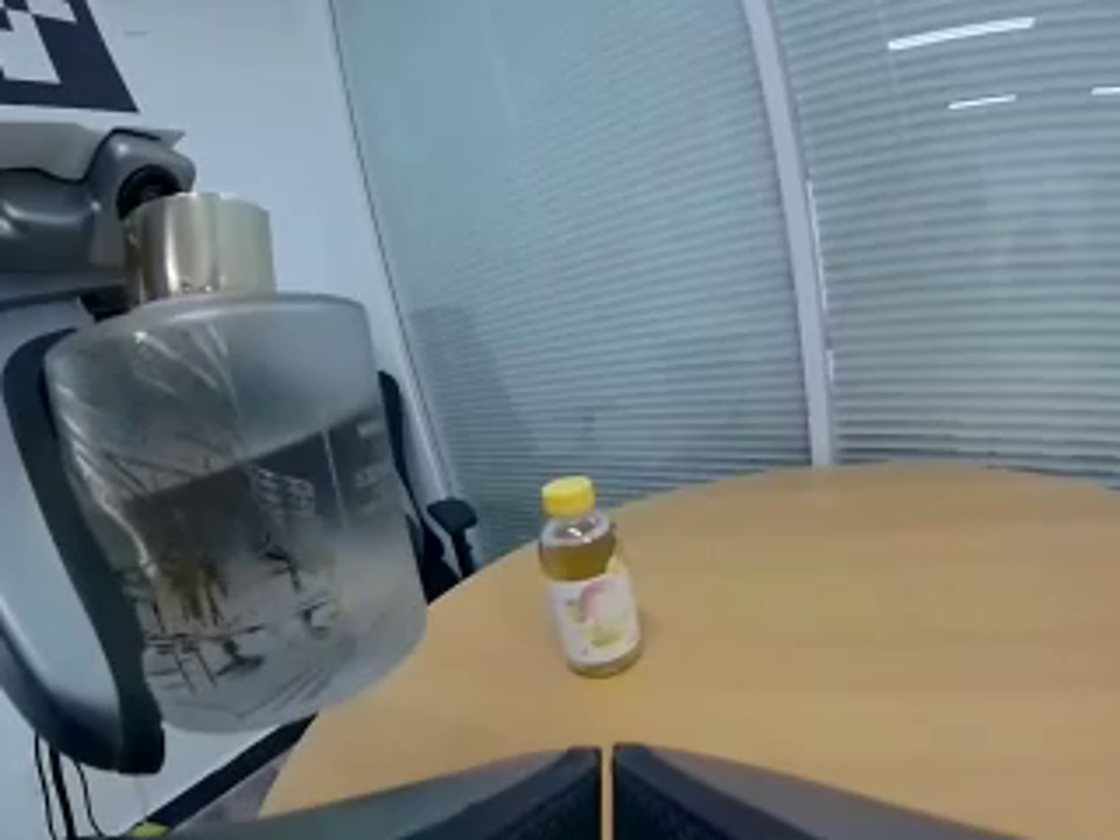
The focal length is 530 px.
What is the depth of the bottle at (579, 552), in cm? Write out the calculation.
True span ≈ 17.1 cm
Opposite edges: (562, 481), (610, 672)
Span in the image = √((610 - 562)² + (672 - 481)²) = 197 px
Distance from the camera = focal length · true span / span in the image = 530 · 17.1 / 197 = 46.0 cm
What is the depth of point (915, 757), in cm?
29.8
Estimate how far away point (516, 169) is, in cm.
98.4
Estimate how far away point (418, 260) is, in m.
1.26
